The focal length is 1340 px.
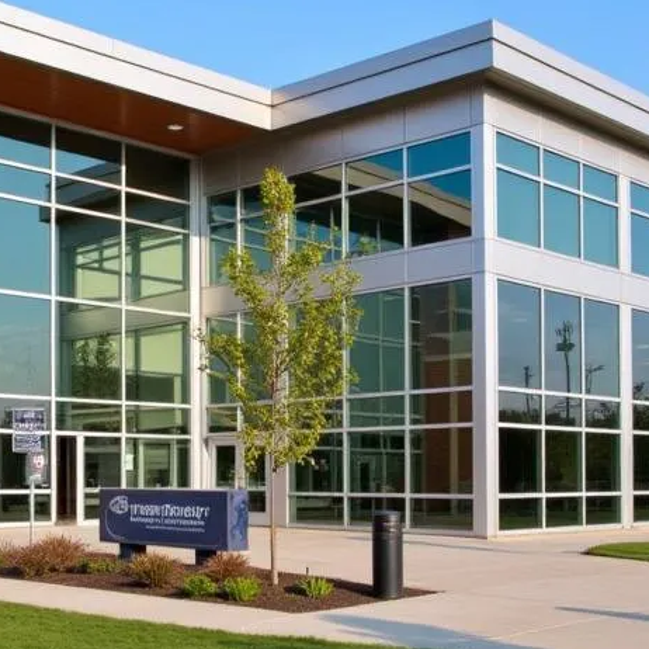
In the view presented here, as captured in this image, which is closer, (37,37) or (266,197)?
(266,197)

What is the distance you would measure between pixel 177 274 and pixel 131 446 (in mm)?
4439

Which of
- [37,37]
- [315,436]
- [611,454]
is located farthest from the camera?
[611,454]

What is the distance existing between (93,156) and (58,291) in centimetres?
345

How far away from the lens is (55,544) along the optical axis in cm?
1763

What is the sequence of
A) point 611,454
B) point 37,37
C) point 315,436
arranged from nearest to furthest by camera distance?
1. point 315,436
2. point 37,37
3. point 611,454

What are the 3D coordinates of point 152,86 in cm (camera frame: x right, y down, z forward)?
(-366, -507, 2804)

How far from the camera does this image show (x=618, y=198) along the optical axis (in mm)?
32026

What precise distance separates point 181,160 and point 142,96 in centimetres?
508

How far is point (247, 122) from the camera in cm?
3023

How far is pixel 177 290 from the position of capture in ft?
107

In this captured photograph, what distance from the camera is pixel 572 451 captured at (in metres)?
29.5

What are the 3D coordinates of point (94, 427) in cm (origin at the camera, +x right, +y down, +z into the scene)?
(-514, 230, 2991)

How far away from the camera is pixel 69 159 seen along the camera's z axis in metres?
29.9

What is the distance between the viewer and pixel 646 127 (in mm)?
31614

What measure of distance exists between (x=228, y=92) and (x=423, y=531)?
10462mm

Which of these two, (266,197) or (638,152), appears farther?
(638,152)

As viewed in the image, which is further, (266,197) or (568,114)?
(568,114)

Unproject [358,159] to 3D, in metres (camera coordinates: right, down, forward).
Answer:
(0.76, -3.68, 29.65)

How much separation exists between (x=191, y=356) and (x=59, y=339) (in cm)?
398

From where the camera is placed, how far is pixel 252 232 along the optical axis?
31878 mm

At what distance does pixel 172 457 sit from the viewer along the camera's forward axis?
3182 centimetres

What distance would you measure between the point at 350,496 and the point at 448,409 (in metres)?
3.23
